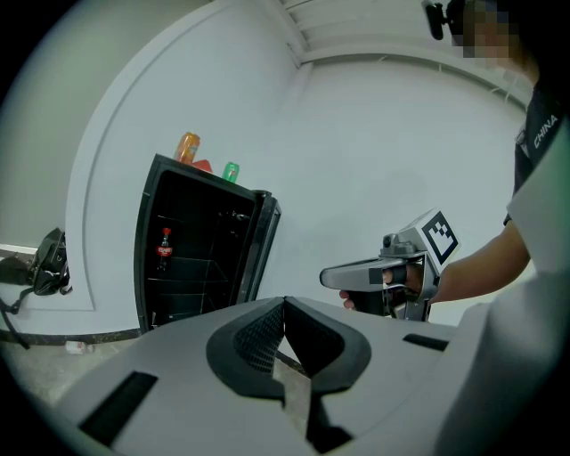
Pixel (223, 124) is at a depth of 619 millimetres.
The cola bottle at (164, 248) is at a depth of 390 millimetres.
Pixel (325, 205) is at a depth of 666 millimetres.
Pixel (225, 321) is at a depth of 59 millimetres.
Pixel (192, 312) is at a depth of 673 millimetres.
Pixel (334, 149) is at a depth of 670 millimetres.
